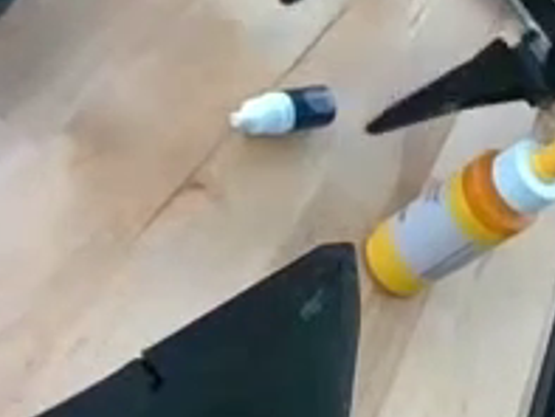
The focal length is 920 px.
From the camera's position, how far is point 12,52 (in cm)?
35.6

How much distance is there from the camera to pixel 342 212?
0.406 metres

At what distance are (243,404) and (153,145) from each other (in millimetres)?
302

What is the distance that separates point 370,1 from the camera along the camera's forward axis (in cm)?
47.8

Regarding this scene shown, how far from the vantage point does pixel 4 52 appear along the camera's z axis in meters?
0.354

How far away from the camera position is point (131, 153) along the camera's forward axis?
1.196 ft

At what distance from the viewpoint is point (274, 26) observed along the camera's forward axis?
433 millimetres

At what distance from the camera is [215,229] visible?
37.0cm

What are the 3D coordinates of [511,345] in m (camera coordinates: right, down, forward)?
(0.110, 0.066, 0.428)

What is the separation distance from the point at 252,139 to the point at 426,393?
129mm

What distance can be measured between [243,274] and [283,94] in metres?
0.079

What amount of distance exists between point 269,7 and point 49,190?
14.6 centimetres

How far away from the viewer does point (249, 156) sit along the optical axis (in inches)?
15.45

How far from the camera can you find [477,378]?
0.408m

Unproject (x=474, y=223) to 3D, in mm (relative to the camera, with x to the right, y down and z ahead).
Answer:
(77, 7, 354)

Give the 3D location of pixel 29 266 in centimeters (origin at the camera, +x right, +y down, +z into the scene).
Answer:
(-7.6, 1.8, 32.7)
